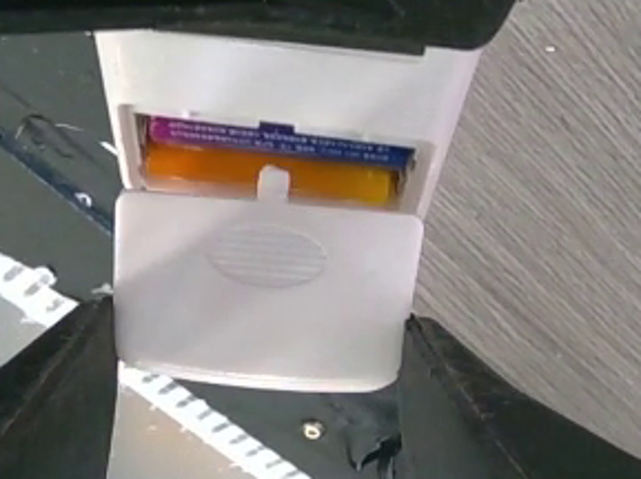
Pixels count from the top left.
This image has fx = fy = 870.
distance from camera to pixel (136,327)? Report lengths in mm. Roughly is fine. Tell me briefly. It's 145 mm away.
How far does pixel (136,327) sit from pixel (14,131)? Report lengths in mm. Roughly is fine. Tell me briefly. Looks like 194 mm.
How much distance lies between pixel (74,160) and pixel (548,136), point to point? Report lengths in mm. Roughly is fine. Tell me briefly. Just about 170 mm.
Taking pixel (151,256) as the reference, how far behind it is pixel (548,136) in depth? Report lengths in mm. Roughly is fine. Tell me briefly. 154 mm farther.
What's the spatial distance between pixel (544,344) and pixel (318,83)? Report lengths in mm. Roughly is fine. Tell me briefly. My estimate is 256 mm.
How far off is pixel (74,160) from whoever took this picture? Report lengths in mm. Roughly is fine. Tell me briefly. About 318 mm from the camera.
